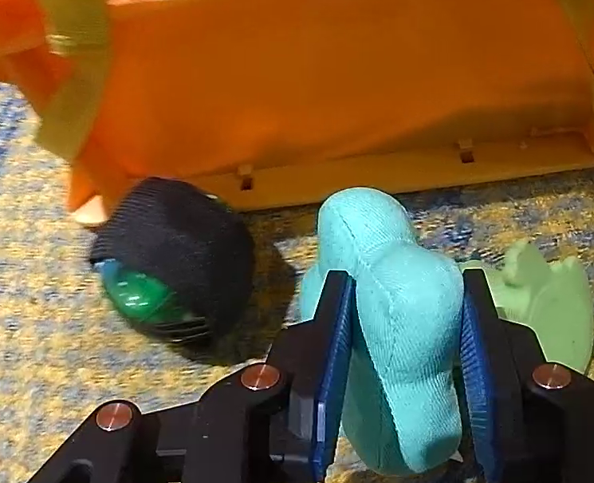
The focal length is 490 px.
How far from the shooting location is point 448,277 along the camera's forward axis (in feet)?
0.33

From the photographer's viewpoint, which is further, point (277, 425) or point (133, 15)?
point (133, 15)

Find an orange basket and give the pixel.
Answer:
(328, 3)

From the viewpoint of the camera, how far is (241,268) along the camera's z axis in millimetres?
176

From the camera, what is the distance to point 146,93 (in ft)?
0.55

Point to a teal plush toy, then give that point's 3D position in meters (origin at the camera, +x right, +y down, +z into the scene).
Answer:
[400, 338], at (0.020, 0.020, 0.096)

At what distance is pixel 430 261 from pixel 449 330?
0.02 meters

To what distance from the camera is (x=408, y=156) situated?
0.19 meters

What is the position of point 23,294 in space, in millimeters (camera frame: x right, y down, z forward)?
(-139, 32, 219)

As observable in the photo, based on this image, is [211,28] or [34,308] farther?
[34,308]

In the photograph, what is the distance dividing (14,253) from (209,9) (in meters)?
0.18

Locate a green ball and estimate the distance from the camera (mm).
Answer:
(143,294), 167 mm

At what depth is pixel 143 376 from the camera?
18.8 cm

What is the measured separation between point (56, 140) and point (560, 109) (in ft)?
0.67

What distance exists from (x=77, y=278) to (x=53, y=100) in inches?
3.39

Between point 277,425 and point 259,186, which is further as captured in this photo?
point 259,186

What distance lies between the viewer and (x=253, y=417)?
0.07 meters

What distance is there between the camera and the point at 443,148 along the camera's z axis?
0.629 feet

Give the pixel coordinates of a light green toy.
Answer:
(544, 299)

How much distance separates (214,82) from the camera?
0.16m

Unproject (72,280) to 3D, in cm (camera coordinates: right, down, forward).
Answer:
(-10.7, 2.2, 21.6)
